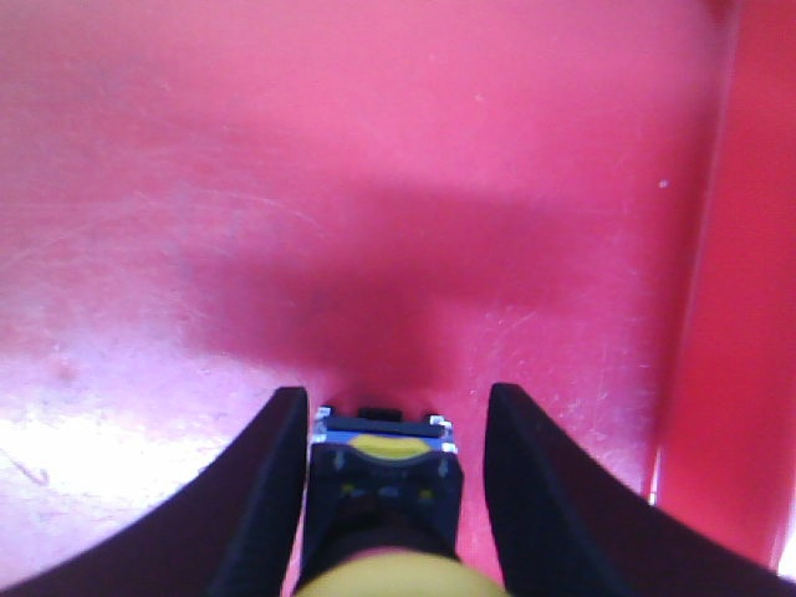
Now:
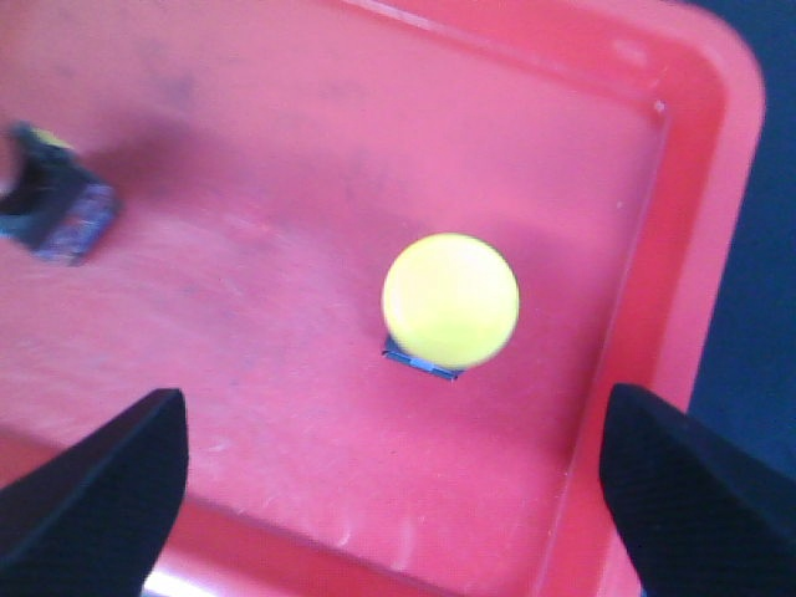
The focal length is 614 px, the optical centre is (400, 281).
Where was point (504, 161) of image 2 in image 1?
[443, 118]
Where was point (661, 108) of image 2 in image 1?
out of view
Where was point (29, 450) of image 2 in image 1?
out of view
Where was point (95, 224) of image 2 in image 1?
out of view
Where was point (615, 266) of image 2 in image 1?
[660, 265]
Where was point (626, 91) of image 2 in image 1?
out of view
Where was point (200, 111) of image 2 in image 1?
out of view
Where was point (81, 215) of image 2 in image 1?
out of view
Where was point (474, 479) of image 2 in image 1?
out of view
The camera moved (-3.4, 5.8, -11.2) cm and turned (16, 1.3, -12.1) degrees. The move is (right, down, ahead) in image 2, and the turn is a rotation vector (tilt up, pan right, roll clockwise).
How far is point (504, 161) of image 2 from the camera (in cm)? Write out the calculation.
Match in image 1: (443, 118)
Lens distortion: small
Without the rotation = (443, 118) rotated by (-16, -1.3, 12.1) degrees = (442, 303)
Shift in y = 303 - 161 = 142 px
Pixels from centre = 303 - 281 = 22 px
Depth = (focal length * move down - pixels from centre * move ahead) / shift = (614 * 5.8 - 22 * (-11.2)) / 142 = (3561.2 - (-246.4)) / 142 = 3807.6 / 142 = 26.8 cm
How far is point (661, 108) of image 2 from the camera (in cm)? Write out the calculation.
Match in image 1: out of view, so can't triangulate
Depth by eye: about 26.6 cm
